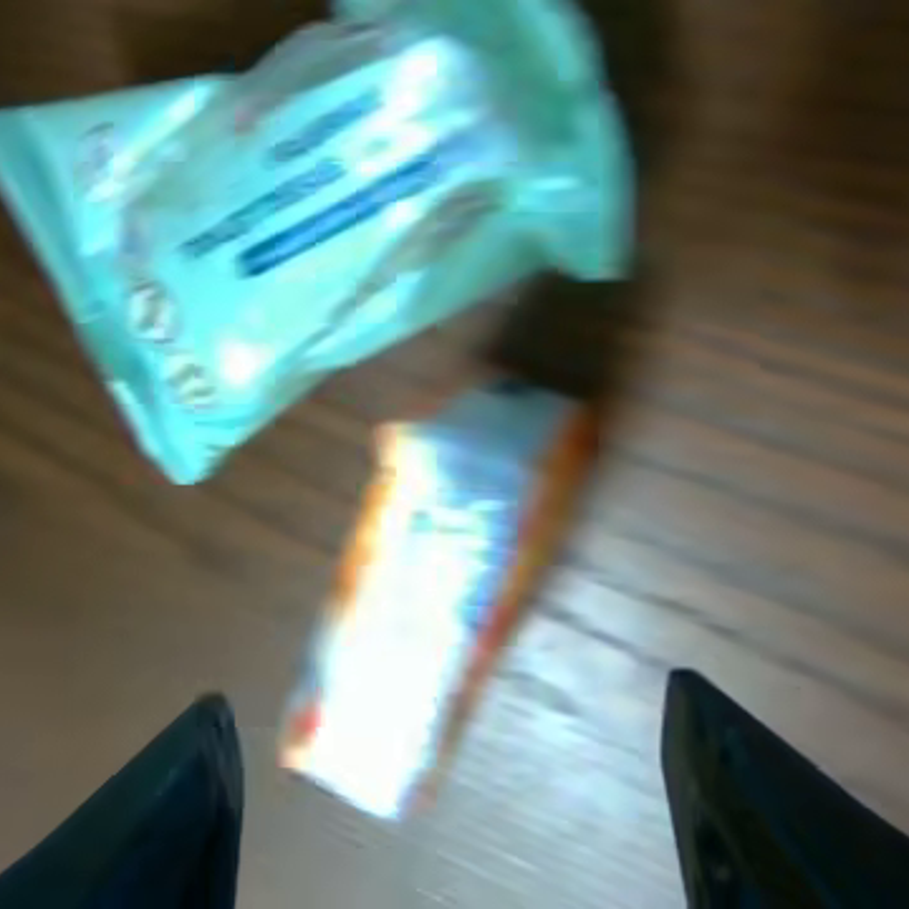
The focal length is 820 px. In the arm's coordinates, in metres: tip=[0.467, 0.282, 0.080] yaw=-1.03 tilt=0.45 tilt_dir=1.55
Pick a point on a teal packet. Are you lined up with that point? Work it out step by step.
Teal packet: at (271, 213)
Going straight down, the gripper lands at: (587, 545)
Offset right in the image ~ -0.044 m
Offset up in the image ~ 0.064 m
Image right, in the arm's axes = (cos(yaw), sin(yaw)) = (cos(-1.03), sin(-1.03)) = (0.515, -0.857)
Image up, in the arm's axes = (-sin(yaw), cos(yaw)) = (0.857, 0.515)
Move = offset right * image right + offset up * image up = -0.044 * (0.515, -0.857) + 0.064 * (0.857, 0.515) = (0.032, 0.071) m
New position = tip + move = (0.467, 0.282) + (0.032, 0.071) = (0.499, 0.353) m
Distance to move = sqrt(0.032**2 + 0.071**2) = 0.078 m
Lined up (within 0.02 m)? 0.078 >= 0.02, so no
